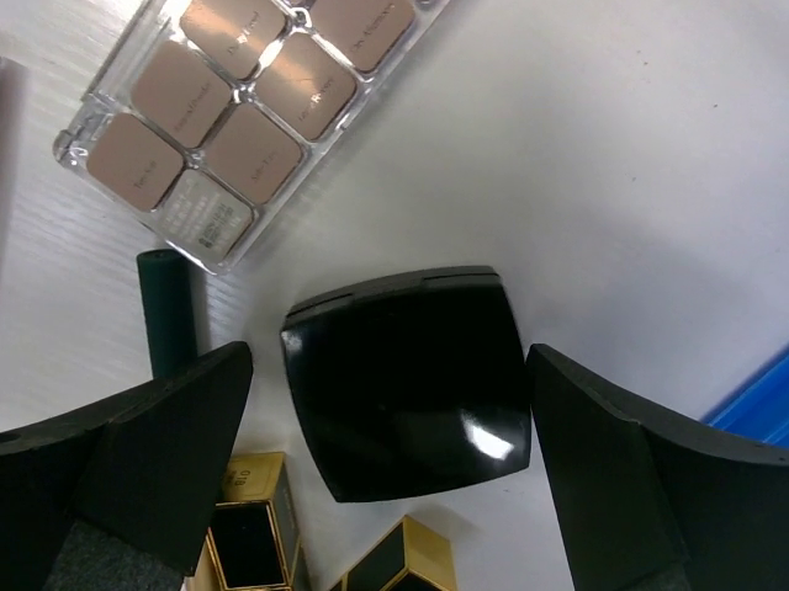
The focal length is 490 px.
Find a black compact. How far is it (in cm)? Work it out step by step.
Location: (407, 372)
Edges: (296, 410), (523, 360)
Size in pixels = sqrt((523 - 296)^2 + (410 - 360)^2) = 232 px
True size: about 6.5 cm
Depth = focal length * true size / size in pixels = 490 * 6.5 / 232 = 13.7 cm
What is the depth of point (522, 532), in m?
0.182
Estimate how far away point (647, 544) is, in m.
0.075
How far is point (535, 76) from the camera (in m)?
0.126
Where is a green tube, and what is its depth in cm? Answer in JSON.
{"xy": [165, 286], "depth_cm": 13.3}
